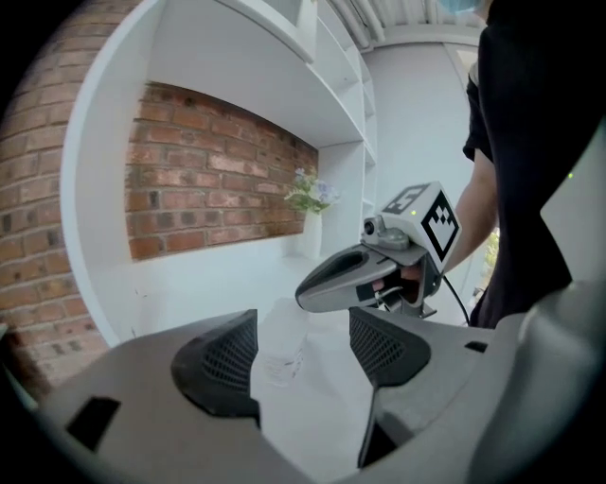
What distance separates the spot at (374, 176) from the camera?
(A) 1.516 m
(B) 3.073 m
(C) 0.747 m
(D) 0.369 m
C
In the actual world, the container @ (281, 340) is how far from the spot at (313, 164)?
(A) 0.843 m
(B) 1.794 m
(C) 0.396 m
A
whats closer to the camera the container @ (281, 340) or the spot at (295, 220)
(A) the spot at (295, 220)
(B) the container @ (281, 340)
B
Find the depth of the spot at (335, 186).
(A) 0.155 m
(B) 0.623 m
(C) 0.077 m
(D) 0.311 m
B
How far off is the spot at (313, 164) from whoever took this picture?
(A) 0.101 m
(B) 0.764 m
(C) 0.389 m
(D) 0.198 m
B
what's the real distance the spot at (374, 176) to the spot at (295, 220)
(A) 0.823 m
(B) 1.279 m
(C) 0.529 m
C
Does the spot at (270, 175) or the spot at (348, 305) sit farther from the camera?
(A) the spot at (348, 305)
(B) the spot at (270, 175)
B
